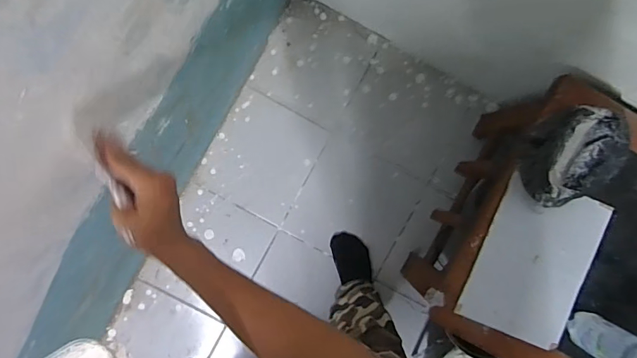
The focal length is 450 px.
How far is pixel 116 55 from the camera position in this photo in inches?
18.60

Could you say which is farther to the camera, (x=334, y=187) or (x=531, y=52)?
(x=334, y=187)

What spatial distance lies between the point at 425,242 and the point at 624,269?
1.350ft

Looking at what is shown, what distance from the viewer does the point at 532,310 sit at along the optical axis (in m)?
0.832

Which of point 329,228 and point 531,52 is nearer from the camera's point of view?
point 531,52

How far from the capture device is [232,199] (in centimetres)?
116.7

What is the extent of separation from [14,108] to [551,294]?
0.863m

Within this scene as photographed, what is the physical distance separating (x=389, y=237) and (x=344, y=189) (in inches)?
6.81

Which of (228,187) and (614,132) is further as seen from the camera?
(228,187)

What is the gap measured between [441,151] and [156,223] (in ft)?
2.817

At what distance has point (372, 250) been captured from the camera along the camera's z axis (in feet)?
3.946

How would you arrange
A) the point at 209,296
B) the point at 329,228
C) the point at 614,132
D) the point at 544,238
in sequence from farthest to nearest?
1. the point at 329,228
2. the point at 544,238
3. the point at 614,132
4. the point at 209,296

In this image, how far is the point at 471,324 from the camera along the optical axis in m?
0.822

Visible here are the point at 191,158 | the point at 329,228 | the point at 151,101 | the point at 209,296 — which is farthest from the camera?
the point at 329,228

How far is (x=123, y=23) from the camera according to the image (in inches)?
17.78

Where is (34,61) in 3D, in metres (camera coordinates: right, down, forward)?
(-0.222, -0.092, 0.353)

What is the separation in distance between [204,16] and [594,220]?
0.740m

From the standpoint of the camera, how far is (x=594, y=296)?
961mm

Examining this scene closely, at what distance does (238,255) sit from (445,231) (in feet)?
1.691

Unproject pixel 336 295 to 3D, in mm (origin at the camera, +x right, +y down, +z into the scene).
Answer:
(44, 296, 1159)

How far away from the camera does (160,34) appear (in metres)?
0.546

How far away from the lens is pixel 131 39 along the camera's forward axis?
48.8cm

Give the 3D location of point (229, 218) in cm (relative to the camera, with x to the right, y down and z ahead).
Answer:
(-22.8, 10.2, 116.5)
